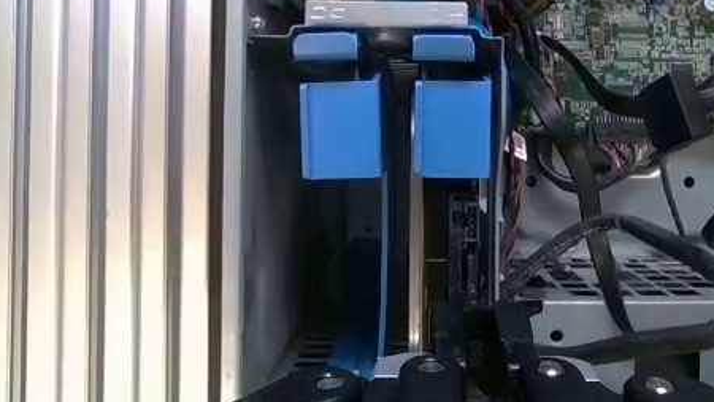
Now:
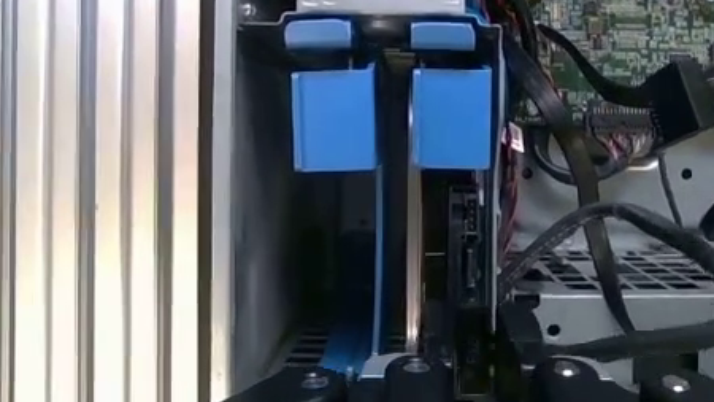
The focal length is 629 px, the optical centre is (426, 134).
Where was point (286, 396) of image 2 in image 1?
[300, 396]
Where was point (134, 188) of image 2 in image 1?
[144, 195]
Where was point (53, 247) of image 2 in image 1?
[64, 253]
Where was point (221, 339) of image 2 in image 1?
[230, 342]
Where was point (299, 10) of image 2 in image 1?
[307, 23]
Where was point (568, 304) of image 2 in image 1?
[571, 310]
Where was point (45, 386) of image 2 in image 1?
[56, 391]
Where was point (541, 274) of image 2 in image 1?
[544, 280]
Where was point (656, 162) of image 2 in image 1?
[658, 171]
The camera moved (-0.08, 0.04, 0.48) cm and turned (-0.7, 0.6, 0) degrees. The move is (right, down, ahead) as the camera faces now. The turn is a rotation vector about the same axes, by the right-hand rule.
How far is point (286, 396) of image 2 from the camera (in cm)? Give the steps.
In image 1: (300, 396)
Lens distortion: small
Without the rotation = (300, 396) rotated by (0.7, -0.6, 0) degrees = (294, 388)
Shift in x = 294 - 286 = 8 px, too small to triangulate
Depth by eye: about 10.1 cm
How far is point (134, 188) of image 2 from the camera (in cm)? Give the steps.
In image 1: (144, 195)
Lens distortion: small
Without the rotation = (144, 195) rotated by (0.7, -0.6, 0) degrees = (136, 188)
Shift in x = 136 - 134 = 2 px, too small to triangulate
Depth by eye: about 31.8 cm
